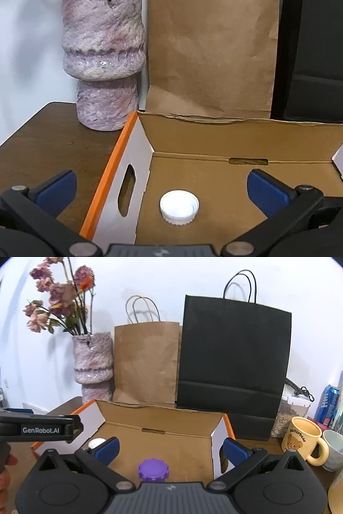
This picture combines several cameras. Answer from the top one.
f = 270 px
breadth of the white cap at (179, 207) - 4.2 cm
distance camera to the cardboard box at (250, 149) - 36.5 cm
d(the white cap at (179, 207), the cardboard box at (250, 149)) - 14.9 cm
